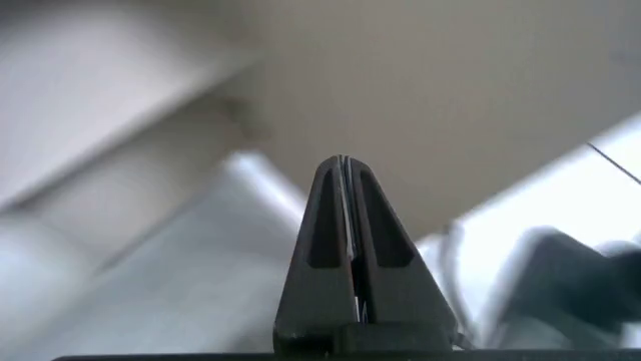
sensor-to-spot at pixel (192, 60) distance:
42 centimetres
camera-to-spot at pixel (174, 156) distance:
62 centimetres
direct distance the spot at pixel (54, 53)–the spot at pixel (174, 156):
27 centimetres
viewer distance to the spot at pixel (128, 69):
39 centimetres
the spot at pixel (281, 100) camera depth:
45 centimetres
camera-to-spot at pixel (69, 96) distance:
36 centimetres
